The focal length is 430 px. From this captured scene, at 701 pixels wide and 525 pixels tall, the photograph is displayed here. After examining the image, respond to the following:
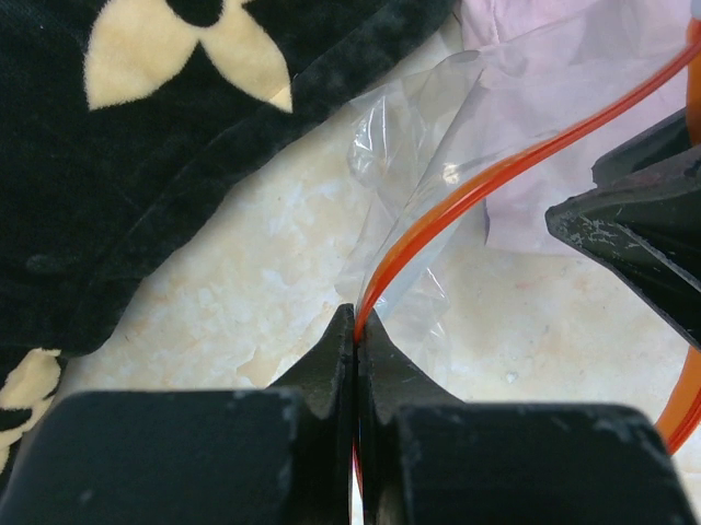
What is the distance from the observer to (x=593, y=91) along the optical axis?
0.282 m

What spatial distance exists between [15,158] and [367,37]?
224 millimetres

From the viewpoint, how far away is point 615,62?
0.889 feet

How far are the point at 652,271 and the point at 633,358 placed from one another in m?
0.207

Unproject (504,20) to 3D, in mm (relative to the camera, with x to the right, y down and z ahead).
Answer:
(96, -158, 275)

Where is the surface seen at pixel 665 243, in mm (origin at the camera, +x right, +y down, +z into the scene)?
(83, -5, 114)

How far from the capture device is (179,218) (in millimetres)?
314

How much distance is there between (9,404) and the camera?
0.327 m

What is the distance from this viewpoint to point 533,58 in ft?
0.919

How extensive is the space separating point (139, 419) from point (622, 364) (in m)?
0.338

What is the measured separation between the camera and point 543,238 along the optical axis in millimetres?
301

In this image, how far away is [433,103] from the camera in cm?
34.3

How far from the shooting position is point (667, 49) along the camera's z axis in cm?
25.7

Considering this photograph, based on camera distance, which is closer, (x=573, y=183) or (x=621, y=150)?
(x=621, y=150)

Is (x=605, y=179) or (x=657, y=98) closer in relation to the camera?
(x=605, y=179)

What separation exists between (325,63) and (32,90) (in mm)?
169

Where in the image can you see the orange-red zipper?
[471, 191]

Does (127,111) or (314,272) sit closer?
(127,111)
